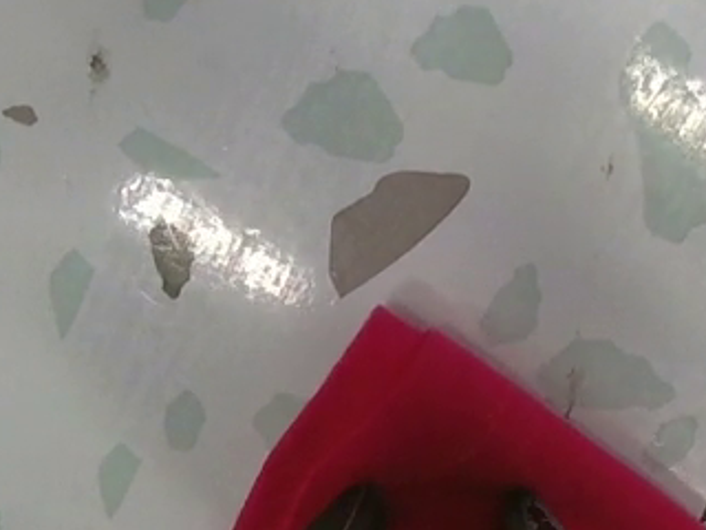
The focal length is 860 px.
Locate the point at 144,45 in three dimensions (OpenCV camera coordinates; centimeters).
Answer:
(-3.1, -3.3, 14.0)

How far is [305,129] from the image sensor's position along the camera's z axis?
13.8 cm

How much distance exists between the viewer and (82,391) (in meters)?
0.157

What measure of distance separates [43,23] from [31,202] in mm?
28

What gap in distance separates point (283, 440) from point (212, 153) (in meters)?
0.049

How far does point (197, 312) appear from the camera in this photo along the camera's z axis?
0.149 m

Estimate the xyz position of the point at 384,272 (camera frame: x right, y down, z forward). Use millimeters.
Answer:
(5, 1, 141)

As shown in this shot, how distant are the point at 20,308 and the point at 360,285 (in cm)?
5.8

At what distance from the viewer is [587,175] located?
13.1cm

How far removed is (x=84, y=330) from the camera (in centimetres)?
15.4

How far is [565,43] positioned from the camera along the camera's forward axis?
0.419 feet

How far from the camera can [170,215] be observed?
5.74 inches

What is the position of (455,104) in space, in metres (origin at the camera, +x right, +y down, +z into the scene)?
(0.016, -0.024, 0.133)

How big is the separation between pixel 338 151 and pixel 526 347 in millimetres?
43

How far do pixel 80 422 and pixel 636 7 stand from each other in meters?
0.115

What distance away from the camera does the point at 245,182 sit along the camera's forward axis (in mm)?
142

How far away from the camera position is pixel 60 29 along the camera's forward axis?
0.143 m
